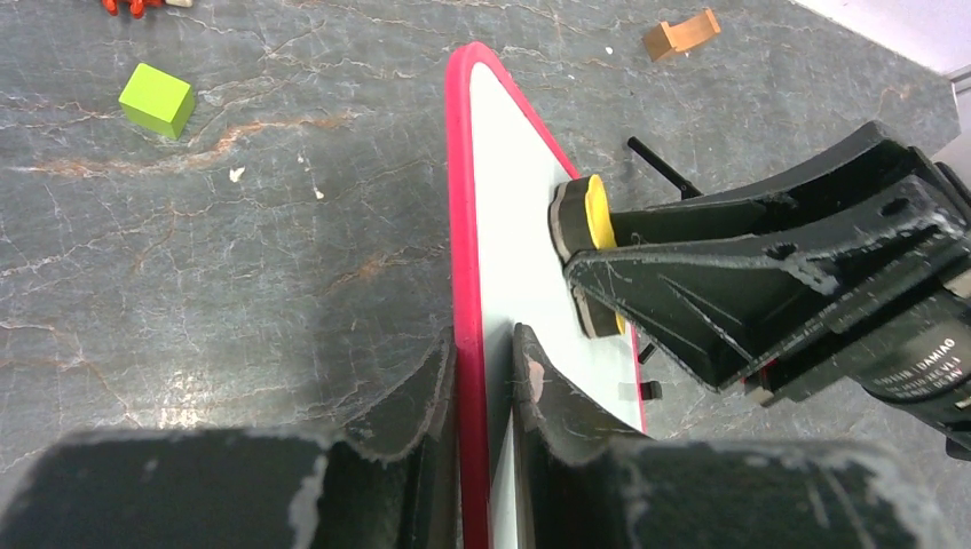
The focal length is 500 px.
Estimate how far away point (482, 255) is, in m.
0.13
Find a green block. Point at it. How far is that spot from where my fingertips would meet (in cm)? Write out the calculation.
Where the fingertips would meet: pixel (486, 338), depth ≈ 14.9 cm
Green block: pixel (156, 100), depth ≈ 25.8 cm
Forward = object depth − fingertip depth = 25.8 − 14.9 = 10.9 cm
Right of the fingertips ≈ -17.6 cm
Down from the fingertips ≈ -11.1 cm
Straight-line distance = √(forward² + right² + down²) = √(10.9² + (-17.6)² + (-11.1)²) = 23.5 cm
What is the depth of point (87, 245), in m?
0.26
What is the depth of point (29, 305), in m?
0.24
